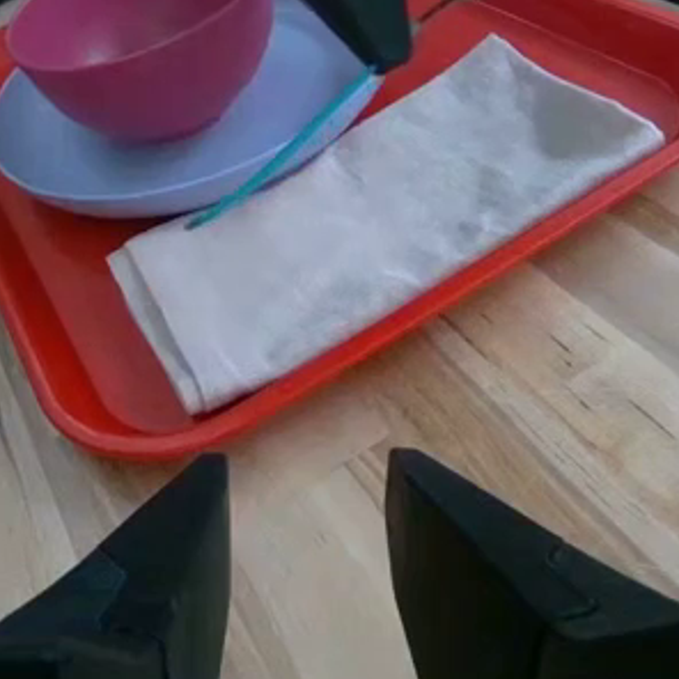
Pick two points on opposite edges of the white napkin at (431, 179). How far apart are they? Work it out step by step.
Real size ≈ 23.0 cm
Edge pixels: (149, 339), (587, 92)
Size in pixels = √((587 − 149)² + (339 − 92)²) = 503 px
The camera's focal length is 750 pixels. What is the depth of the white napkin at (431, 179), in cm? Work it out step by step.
Depth = focal length × real size ÷ size in pixels = 750 × 23.0 ÷ 503 = 34.3 cm
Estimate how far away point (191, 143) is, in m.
0.424
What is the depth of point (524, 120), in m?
0.355
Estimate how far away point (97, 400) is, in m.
0.331
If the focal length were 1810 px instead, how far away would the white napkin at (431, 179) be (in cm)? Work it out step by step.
Depth = focal length × real size ÷ size in pixels = 1810 × 23.0 ÷ 503 = 82.8 cm
